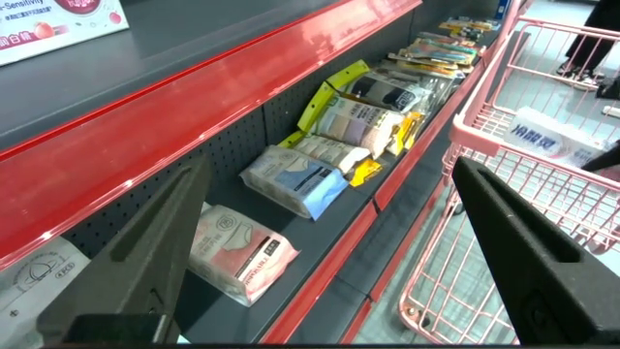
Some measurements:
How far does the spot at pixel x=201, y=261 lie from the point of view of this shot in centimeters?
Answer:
53.3 cm
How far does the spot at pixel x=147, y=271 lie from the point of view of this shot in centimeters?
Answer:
7.9 cm
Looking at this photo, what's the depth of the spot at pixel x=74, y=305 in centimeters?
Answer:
6.8 cm
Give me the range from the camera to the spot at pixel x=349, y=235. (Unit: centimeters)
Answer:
62.5 cm
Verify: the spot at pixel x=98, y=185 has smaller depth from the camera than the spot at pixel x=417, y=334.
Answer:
yes
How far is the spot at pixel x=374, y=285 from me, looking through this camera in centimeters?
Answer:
96.0 cm
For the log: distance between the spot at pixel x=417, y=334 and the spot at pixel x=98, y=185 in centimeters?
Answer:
101.1 cm
